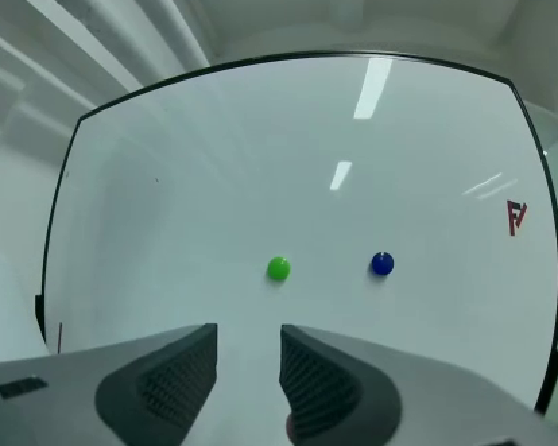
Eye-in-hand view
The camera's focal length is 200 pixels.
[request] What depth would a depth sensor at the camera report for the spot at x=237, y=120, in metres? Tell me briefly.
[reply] 0.328m, roughly.
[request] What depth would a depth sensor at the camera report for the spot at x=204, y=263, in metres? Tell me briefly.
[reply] 0.285m, roughly.
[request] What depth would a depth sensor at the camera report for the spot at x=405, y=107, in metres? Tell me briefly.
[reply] 0.297m, roughly.
